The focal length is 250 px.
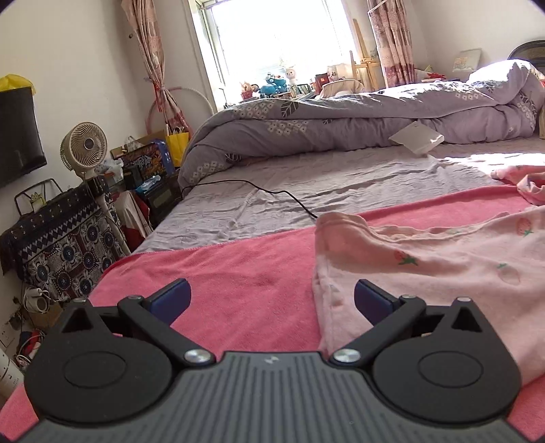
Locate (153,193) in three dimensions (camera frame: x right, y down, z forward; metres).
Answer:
(-0.858, -0.204, 1.665)

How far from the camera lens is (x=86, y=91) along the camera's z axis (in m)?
1.39

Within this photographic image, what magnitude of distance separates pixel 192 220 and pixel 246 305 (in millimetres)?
351

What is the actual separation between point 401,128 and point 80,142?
142.6 centimetres

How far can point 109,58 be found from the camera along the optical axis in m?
1.62

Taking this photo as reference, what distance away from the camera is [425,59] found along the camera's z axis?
5.753 ft

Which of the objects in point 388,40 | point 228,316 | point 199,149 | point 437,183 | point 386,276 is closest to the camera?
point 386,276

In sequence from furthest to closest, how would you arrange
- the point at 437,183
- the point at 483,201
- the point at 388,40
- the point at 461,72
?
the point at 388,40 > the point at 461,72 > the point at 437,183 > the point at 483,201

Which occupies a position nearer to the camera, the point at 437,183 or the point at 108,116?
the point at 437,183

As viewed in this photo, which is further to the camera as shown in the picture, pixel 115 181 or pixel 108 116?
pixel 108 116

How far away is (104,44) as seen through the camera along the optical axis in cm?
152.5

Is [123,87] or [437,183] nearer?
[437,183]

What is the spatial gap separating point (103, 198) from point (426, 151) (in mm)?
1513

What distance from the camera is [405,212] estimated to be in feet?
1.24

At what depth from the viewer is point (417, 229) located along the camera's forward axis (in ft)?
0.99

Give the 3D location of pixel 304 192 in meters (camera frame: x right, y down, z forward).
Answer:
(0.069, -0.066, 0.572)

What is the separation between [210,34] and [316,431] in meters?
3.43

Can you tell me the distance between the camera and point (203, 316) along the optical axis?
0.854 ft

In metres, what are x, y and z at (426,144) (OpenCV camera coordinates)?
(0.463, -0.234, 0.646)

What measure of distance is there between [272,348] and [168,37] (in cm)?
271.9

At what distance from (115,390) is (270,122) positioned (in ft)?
2.99

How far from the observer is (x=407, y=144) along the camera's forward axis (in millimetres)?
686

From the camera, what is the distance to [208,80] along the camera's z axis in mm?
2086
